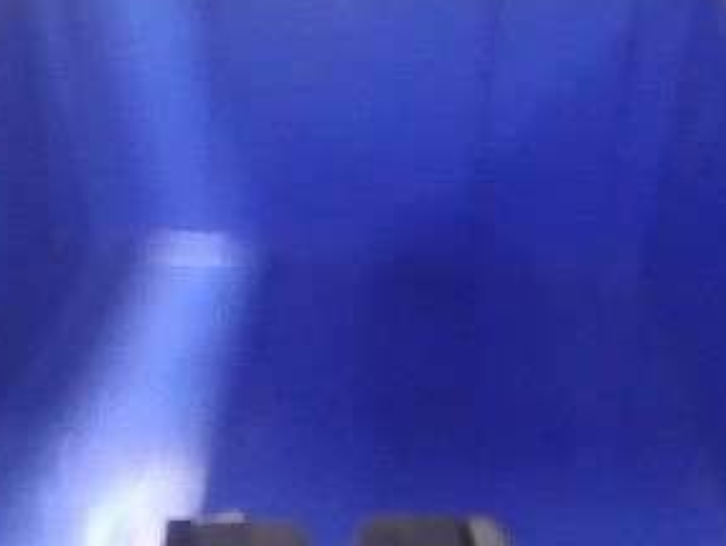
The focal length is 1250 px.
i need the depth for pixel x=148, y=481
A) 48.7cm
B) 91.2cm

A

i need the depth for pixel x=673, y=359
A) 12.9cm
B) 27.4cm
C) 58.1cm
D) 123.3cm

C

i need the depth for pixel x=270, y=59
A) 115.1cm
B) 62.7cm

B

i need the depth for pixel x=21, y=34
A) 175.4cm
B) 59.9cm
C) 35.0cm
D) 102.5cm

B

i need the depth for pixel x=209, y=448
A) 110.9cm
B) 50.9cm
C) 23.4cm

B

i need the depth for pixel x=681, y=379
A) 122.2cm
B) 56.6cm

B

